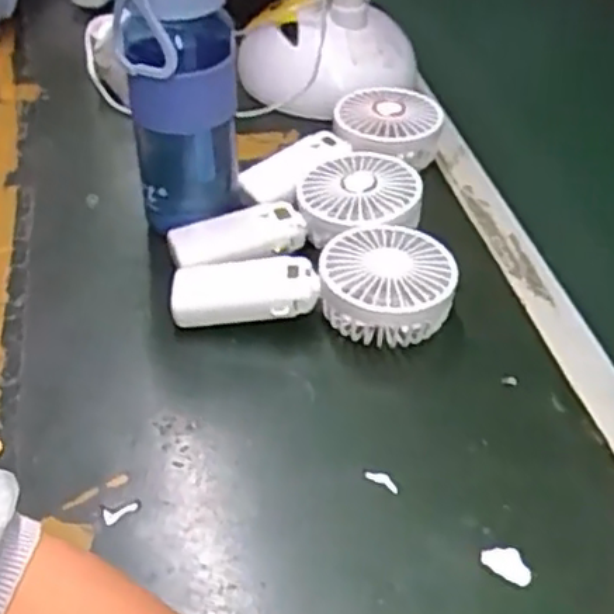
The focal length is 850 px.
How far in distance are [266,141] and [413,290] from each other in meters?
0.260

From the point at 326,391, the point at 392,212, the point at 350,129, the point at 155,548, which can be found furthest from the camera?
the point at 350,129

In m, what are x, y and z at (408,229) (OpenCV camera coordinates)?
(0.068, -0.052, 0.583)

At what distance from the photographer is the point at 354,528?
0.462 meters

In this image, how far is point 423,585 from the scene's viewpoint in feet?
1.424

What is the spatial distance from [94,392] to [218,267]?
11.8 centimetres

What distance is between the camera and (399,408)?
0.525 m

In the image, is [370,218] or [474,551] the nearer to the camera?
[474,551]

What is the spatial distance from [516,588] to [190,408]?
215mm

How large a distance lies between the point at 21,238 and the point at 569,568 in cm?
44.8

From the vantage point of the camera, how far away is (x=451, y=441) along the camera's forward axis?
499mm

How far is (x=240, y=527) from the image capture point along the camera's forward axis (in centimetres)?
46.3

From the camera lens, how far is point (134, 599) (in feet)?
1.244

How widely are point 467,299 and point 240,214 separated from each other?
0.569 feet

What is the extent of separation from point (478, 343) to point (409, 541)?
163 millimetres

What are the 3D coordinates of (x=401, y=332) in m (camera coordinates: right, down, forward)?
(0.060, 0.016, 0.555)

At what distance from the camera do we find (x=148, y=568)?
43.5 centimetres

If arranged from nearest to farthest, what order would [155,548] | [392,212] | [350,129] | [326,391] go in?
1. [155,548]
2. [326,391]
3. [392,212]
4. [350,129]

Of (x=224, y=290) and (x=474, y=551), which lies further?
(x=224, y=290)

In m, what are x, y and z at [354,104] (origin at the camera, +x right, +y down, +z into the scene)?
(0.039, -0.166, 0.706)

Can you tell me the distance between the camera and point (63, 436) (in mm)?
489

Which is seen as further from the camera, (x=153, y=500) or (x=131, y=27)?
(x=131, y=27)

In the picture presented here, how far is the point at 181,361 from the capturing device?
1.829 feet
